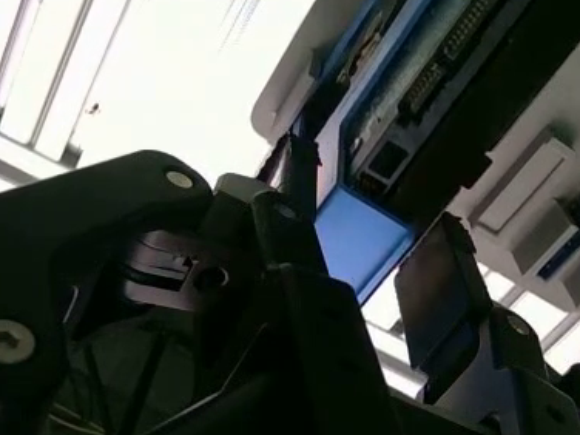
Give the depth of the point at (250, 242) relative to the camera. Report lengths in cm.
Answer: 10.7
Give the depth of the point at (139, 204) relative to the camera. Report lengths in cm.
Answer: 9.6
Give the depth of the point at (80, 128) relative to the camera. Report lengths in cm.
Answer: 30.7
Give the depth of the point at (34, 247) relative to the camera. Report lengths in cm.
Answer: 8.0
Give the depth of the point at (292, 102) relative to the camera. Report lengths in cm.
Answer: 26.9
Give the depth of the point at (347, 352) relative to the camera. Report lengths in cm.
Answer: 8.1
